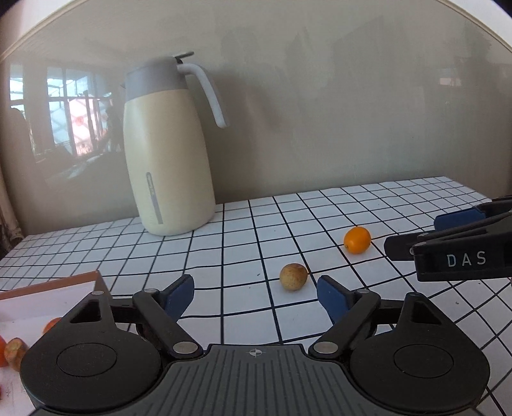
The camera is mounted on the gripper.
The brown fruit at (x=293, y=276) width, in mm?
28 mm.
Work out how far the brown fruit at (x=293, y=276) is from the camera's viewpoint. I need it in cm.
21.6 cm.
